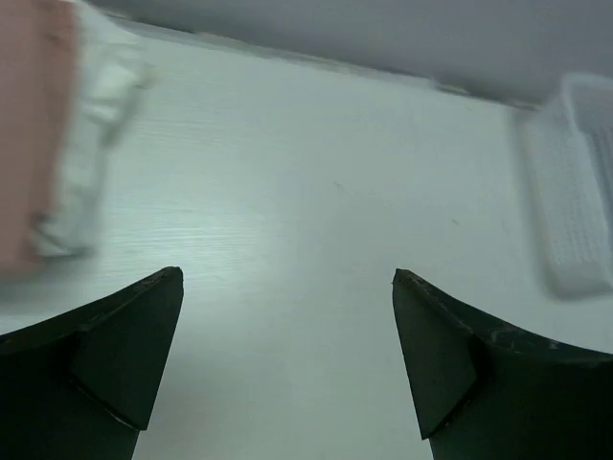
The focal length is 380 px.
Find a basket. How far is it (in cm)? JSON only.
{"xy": [575, 192], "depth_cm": 57.8}
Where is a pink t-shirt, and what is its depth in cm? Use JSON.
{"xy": [29, 144], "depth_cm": 26.8}
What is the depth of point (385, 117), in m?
0.550
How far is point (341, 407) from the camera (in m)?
0.451
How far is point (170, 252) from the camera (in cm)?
40.1
